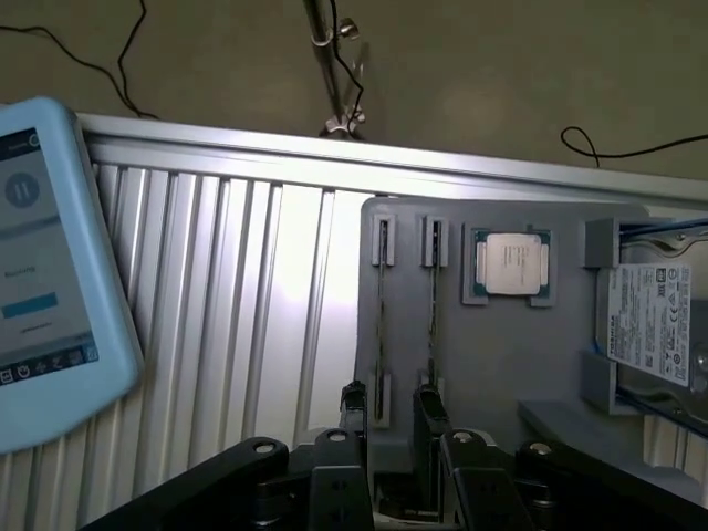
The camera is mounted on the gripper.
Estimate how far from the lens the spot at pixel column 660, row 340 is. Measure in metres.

0.234

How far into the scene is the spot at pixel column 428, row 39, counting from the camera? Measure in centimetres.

119.4

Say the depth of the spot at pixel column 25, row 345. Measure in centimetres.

29.6

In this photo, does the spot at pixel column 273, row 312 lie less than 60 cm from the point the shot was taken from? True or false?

true

